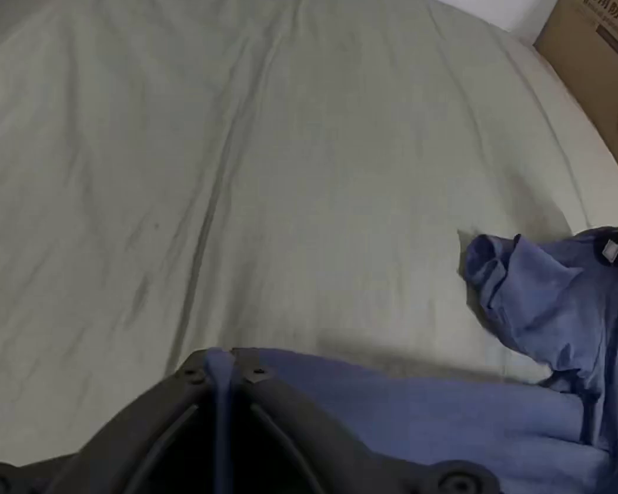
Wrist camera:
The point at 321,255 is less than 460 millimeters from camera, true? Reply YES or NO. YES
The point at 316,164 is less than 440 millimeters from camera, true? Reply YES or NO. YES
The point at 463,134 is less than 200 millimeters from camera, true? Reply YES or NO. NO
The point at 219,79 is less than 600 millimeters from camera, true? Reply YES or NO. YES
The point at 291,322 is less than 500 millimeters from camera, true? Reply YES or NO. YES
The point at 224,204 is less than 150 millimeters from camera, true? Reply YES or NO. NO
